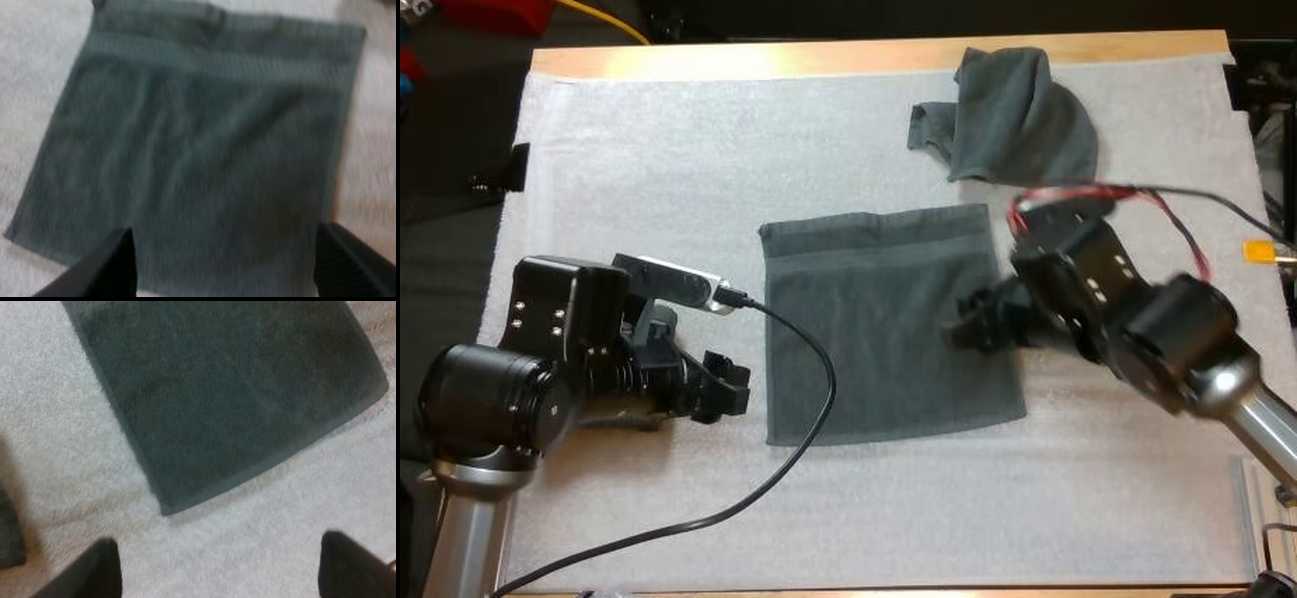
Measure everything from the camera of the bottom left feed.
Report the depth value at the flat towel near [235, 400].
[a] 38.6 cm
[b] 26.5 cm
a
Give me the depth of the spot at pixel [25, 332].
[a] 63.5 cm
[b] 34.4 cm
b
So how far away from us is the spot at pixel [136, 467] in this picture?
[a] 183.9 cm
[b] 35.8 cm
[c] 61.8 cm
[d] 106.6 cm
b
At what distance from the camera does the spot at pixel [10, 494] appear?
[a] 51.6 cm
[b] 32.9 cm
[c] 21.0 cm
b
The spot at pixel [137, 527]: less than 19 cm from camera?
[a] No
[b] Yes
a
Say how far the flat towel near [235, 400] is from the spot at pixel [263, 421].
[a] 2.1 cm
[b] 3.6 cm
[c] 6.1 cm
b
